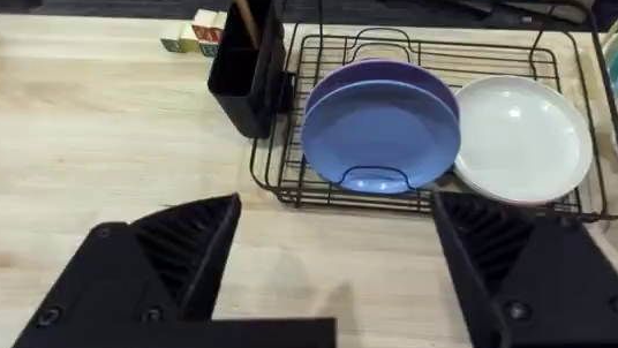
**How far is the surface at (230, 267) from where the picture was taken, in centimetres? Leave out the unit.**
50.9

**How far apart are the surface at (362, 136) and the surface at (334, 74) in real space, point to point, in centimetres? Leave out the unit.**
8.6

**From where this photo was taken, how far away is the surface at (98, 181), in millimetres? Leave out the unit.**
571

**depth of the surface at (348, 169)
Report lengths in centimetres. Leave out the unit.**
50.6

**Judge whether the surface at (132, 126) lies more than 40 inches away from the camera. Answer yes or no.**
no

